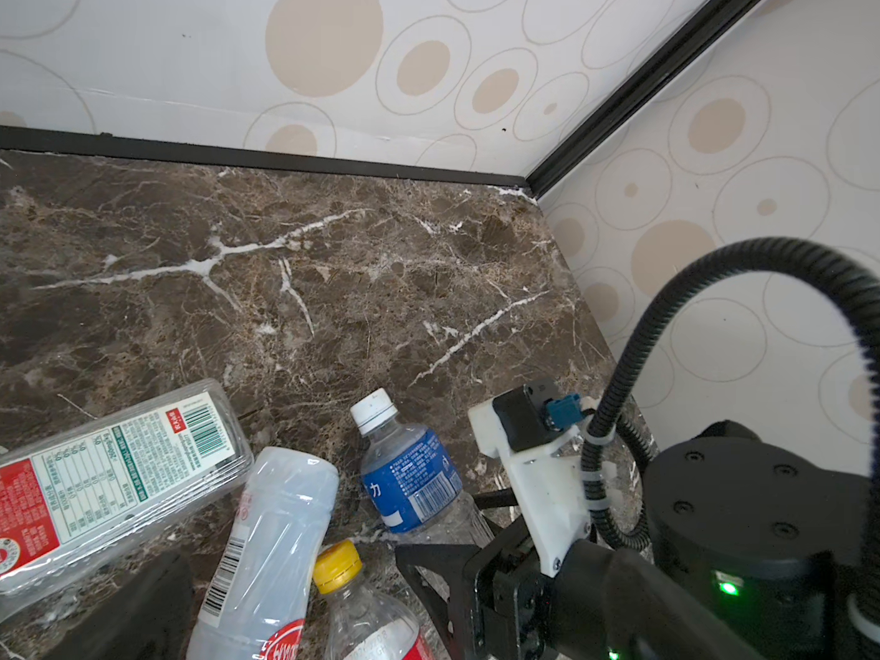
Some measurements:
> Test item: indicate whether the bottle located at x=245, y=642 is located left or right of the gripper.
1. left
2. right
1
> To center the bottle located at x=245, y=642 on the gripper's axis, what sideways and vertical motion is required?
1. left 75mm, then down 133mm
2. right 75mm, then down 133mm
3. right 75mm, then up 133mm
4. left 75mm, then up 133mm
1
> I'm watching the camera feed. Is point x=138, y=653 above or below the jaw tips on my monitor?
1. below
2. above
1
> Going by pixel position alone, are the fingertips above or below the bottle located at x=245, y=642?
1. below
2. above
2
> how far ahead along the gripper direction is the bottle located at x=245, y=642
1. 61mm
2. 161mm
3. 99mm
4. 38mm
1
